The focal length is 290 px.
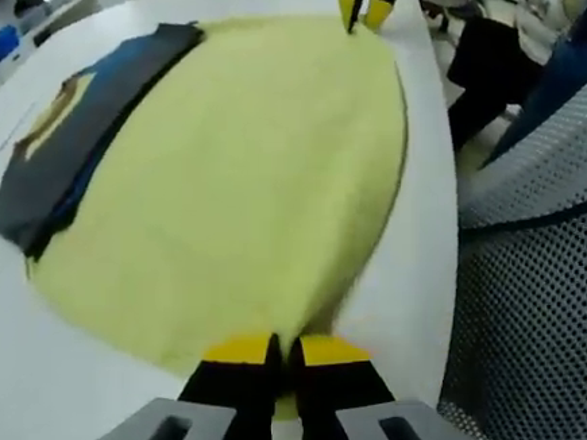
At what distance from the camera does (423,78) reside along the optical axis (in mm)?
206

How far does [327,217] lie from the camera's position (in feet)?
0.484

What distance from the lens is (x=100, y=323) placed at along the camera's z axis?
12.7 centimetres

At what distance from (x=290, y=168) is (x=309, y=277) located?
2.65 inches

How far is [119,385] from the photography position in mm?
112

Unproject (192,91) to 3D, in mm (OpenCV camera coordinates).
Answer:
(-86, -110, 218)

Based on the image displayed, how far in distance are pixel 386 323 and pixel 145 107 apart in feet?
0.809

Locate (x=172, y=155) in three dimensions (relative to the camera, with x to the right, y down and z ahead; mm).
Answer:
(-83, -44, 181)

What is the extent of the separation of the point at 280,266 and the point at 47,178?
0.731 feet

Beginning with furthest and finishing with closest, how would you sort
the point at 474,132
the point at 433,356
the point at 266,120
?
the point at 474,132 → the point at 266,120 → the point at 433,356

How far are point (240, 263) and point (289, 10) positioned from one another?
0.333m

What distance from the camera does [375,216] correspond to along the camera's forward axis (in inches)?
5.83

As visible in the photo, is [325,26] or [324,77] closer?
[324,77]

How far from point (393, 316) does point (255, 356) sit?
68mm

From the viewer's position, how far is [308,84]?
20.7 centimetres

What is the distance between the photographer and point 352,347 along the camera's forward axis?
0.096m

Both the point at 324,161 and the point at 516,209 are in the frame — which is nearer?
the point at 516,209

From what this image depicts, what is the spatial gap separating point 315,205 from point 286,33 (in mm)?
218

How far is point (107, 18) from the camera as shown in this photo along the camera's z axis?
47.3cm

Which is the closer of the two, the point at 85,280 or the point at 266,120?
the point at 85,280

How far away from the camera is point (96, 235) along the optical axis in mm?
155

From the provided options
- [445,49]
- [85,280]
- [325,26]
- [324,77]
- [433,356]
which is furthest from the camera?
[445,49]

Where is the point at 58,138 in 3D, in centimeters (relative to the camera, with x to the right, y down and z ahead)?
(-24.1, -8.3, 21.3)
